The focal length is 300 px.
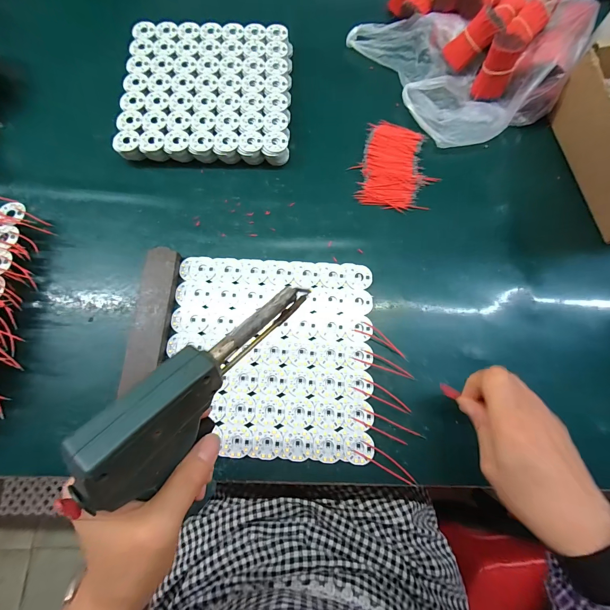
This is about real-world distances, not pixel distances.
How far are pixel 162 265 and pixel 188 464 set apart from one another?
0.225 meters

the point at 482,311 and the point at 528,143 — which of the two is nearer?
the point at 482,311

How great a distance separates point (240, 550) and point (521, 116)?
65.4cm

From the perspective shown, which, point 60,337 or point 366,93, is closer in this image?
point 60,337

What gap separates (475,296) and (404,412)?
0.162 metres

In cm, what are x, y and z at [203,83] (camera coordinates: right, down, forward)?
(-13.3, -29.1, 39.9)

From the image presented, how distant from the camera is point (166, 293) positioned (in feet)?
1.105

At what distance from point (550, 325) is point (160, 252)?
453mm

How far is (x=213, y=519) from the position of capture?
1.197 ft

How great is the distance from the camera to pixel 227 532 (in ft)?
1.157

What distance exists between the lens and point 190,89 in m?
0.395

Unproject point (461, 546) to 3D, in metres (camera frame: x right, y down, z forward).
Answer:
(0.286, 0.440, 0.554)

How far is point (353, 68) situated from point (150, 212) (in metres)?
0.355

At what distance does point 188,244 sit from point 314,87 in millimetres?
293

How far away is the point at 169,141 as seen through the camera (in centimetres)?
37.6

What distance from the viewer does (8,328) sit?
0.997 ft

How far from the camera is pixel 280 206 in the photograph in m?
0.386

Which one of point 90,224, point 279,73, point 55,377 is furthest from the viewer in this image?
point 279,73

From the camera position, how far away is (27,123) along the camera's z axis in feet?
1.353

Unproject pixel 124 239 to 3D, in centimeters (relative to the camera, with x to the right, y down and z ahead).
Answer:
(-21.7, -7.9, 36.5)

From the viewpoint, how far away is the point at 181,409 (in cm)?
17.3

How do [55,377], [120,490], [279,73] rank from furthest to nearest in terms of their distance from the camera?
[279,73], [55,377], [120,490]

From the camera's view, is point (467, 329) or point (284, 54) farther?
point (284, 54)
